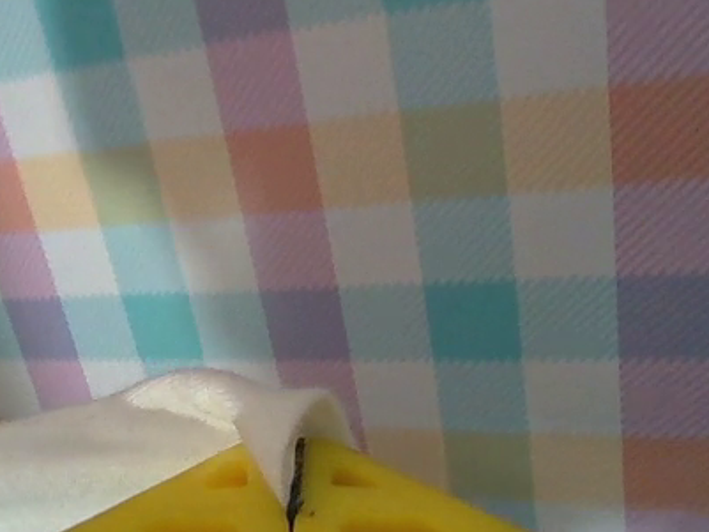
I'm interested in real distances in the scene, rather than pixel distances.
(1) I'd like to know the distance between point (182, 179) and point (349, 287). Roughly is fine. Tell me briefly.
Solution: Straight line: 205 mm.
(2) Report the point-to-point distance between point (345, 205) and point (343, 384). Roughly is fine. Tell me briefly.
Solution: Best guess: 208 mm.
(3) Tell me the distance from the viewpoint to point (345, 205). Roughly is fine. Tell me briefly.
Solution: 680 mm.
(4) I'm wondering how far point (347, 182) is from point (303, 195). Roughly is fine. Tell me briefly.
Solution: 47 mm
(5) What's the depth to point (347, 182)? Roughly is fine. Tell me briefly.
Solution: Around 669 mm.
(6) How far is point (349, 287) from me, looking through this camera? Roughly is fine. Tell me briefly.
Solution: Close to 718 mm.
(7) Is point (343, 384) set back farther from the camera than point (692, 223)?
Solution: yes
